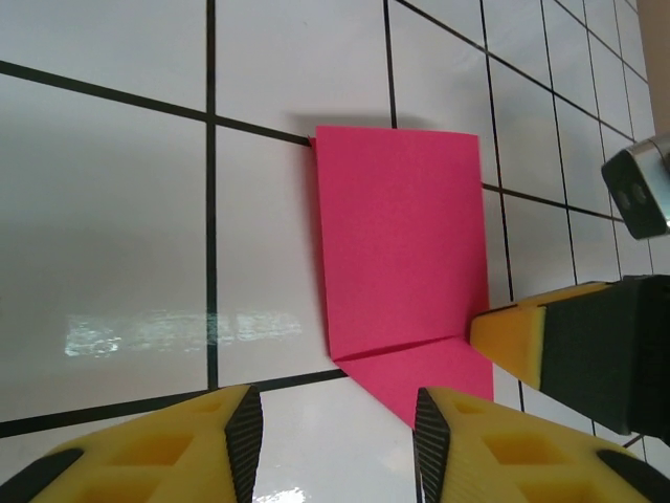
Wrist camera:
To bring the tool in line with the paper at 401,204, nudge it right.
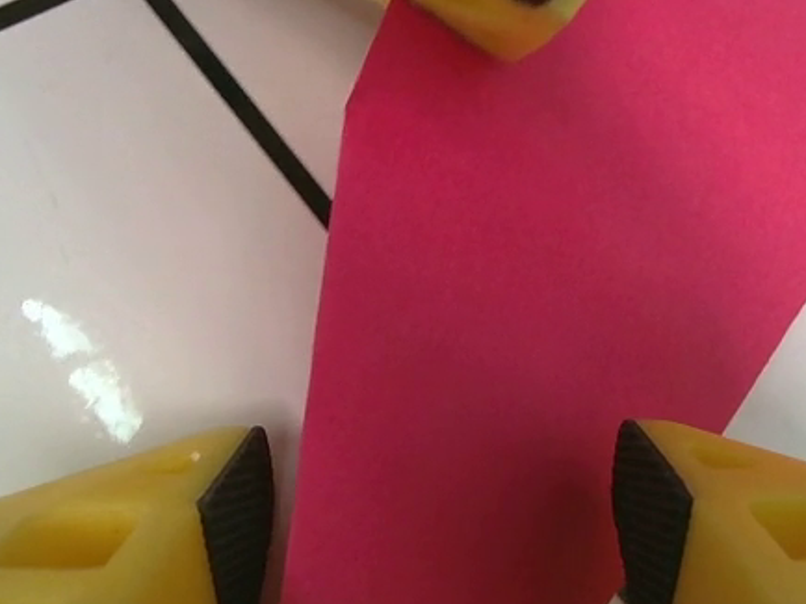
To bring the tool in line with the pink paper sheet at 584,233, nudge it right.
